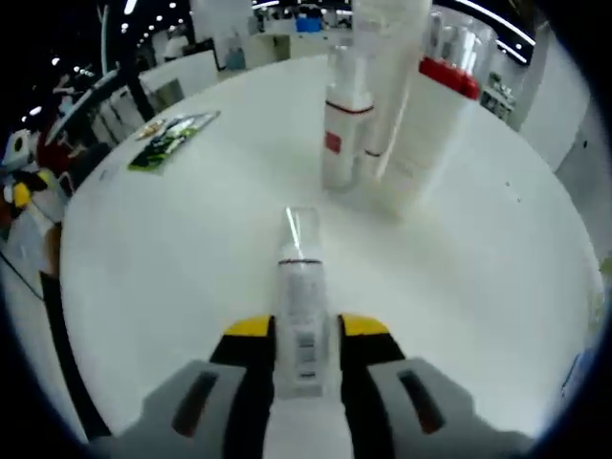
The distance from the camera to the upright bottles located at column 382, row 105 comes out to 11.7 centimetres.
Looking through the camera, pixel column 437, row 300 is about 12.2 centimetres away.
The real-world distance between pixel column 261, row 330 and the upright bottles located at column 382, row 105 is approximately 16.0 centimetres.
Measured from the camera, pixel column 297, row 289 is 10.1 centimetres away.
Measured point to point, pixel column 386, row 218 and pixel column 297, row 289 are 10.1 centimetres apart.
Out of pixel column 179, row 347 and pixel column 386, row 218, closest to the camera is pixel column 179, row 347.
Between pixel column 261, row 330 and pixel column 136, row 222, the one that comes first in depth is pixel column 261, row 330.
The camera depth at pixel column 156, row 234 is 15.5 centimetres.
